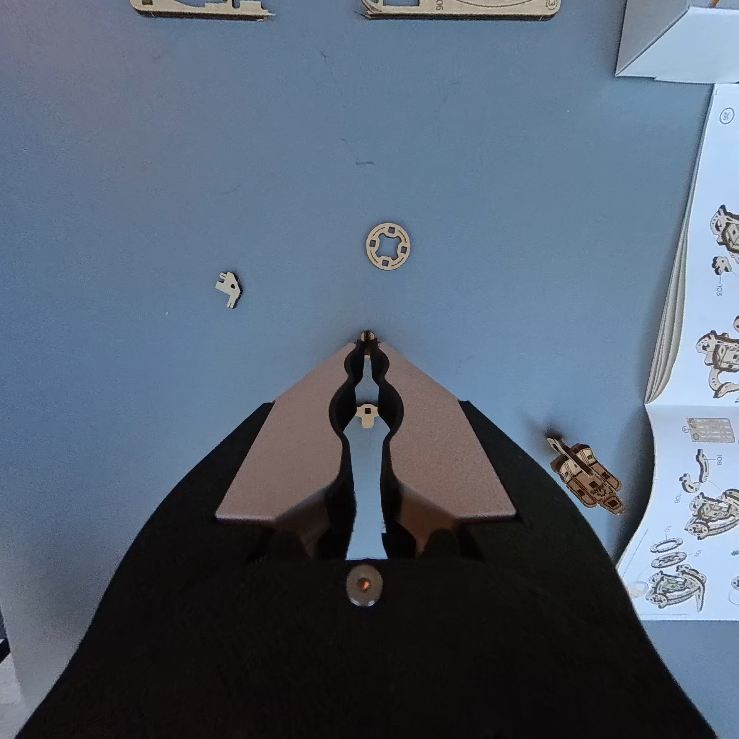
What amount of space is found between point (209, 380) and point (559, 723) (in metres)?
0.174

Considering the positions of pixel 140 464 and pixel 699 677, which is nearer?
pixel 140 464

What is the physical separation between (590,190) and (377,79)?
0.114 metres

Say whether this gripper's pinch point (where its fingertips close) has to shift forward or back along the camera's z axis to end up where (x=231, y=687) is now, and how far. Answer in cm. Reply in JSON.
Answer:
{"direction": "back", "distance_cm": 11.3}

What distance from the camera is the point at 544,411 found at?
0.574ft

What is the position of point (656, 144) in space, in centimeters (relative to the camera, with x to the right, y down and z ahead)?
(13.7, -10.7, 14.8)

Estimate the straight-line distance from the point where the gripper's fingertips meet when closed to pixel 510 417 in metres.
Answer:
0.093

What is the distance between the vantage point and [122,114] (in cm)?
14.1

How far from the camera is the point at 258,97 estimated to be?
0.141 metres

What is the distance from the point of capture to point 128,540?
0.186 metres

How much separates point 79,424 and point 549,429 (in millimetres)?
263

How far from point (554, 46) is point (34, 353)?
29.3 cm

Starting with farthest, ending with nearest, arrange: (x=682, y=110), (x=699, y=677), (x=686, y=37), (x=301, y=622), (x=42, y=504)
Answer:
1. (x=699, y=677)
2. (x=42, y=504)
3. (x=682, y=110)
4. (x=686, y=37)
5. (x=301, y=622)

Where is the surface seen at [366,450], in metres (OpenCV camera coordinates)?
(-0.001, 0.046, 0.178)

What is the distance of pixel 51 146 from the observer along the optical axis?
0.143 metres

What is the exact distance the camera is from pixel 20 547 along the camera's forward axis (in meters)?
0.185

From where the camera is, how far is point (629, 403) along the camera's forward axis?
0.175 m

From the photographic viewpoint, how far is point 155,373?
0.166m

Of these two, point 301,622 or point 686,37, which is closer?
point 301,622

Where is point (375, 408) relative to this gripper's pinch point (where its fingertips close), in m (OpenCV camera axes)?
(0.005, 0.034, 0.017)

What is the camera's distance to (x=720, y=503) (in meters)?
0.172

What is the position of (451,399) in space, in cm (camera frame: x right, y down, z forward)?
(2.6, 0.9, 9.7)

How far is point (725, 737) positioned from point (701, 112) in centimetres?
41.5

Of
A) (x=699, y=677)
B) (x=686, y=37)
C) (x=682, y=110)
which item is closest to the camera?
(x=686, y=37)

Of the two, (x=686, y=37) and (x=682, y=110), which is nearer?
(x=686, y=37)

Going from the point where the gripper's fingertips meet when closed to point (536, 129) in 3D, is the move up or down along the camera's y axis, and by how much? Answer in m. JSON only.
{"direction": "up", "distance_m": 0.100}

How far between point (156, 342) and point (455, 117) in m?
0.184
